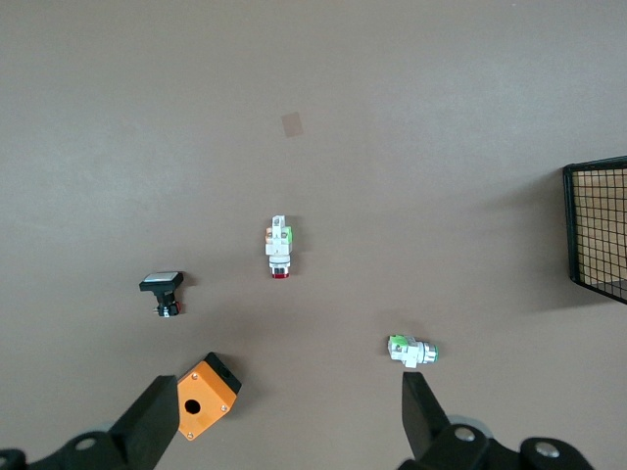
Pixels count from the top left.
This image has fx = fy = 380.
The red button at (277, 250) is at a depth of 19.2 in.
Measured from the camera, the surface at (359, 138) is 19.7 in away.
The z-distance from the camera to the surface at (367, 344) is 21.4 in.
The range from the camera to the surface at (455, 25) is 18.6 in.
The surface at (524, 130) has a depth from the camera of 19.1 in.
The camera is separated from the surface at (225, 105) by 19.9 in.
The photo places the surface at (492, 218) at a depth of 19.9 in.
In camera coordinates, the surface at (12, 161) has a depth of 21.1 in.
